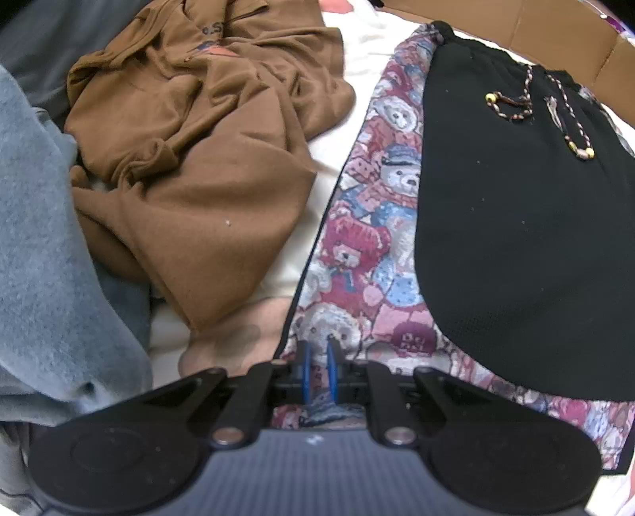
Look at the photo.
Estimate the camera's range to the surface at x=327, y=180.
0.192 m, roughly.
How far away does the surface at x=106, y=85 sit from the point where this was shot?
The surface at x=106, y=85 sits about 0.201 m away.
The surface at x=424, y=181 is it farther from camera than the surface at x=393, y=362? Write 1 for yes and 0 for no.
1
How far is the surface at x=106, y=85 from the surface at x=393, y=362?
The distance is about 0.367 m.
